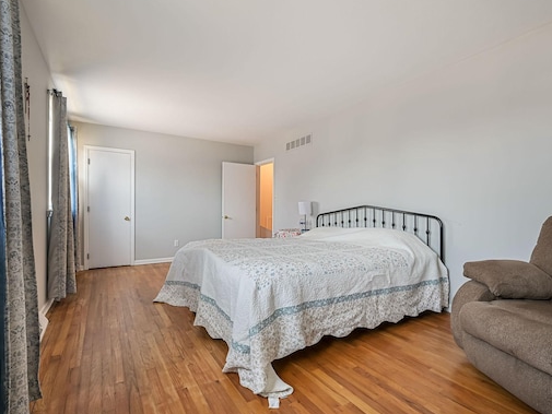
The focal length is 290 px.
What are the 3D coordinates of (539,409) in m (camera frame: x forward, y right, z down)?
(1.31, 1.28, 0.98)

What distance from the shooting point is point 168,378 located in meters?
1.80

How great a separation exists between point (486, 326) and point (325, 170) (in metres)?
3.22

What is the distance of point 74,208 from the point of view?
4.30 m

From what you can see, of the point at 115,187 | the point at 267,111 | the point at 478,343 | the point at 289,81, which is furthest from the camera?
the point at 115,187

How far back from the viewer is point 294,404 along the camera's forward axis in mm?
1530

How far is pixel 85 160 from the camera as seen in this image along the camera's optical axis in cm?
502

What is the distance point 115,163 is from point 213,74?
119 inches

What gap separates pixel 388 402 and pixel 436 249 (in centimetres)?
183

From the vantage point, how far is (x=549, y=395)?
126cm

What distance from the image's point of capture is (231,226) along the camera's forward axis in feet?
20.1

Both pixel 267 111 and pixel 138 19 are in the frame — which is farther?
pixel 267 111

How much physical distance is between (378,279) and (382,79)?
7.21 feet

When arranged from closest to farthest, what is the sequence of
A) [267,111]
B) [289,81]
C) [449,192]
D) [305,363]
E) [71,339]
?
[305,363] → [71,339] → [449,192] → [289,81] → [267,111]

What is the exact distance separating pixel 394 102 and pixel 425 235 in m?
1.60

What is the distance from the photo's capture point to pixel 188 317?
9.23ft

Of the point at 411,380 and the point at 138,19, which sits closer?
the point at 411,380

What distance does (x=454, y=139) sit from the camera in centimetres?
278

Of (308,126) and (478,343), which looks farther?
(308,126)

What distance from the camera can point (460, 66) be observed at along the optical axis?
275 centimetres

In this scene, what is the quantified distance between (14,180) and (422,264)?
2.91m

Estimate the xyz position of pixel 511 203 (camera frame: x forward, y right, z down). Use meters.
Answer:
(2.35, 2.00, -0.03)

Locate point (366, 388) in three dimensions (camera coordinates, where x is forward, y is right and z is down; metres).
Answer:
(1.65, 0.54, 1.07)
